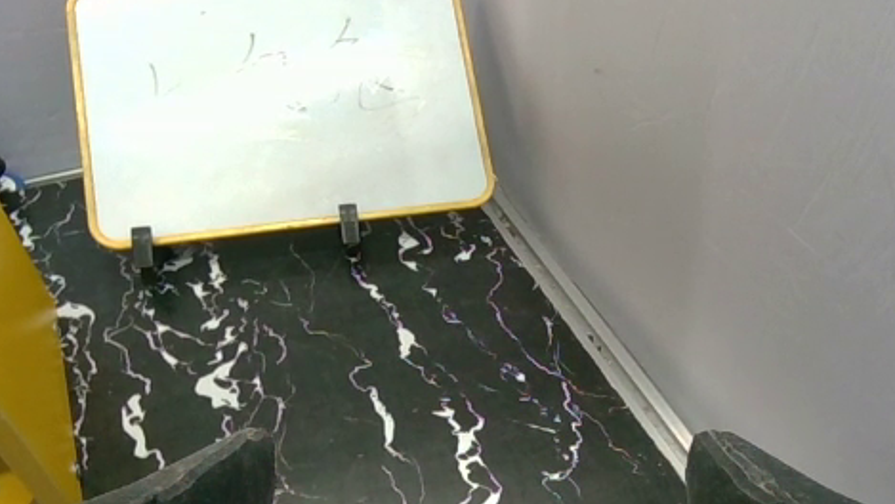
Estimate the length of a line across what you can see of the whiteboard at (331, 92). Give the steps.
Actual span ≈ 29.7 cm
Opposite edges: (80, 119), (474, 78)
Apparent span = sqrt((474 - 80)^2 + (119 - 78)^2) = 396 px
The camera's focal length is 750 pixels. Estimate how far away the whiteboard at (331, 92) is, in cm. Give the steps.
Distance = focal length * actual span / apparent span = 750 * 29.7 / 396 = 56.2 cm
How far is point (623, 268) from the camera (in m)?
0.54
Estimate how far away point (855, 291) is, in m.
0.33
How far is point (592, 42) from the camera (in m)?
0.48
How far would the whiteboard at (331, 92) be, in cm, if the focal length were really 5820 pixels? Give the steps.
Distance = focal length * actual span / apparent span = 5820 * 29.7 / 396 = 436.5 cm
